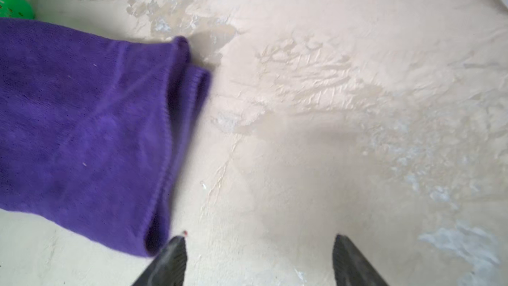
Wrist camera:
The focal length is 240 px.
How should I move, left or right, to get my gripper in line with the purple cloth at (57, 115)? left
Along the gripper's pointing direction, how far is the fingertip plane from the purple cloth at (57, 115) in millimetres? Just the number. 149
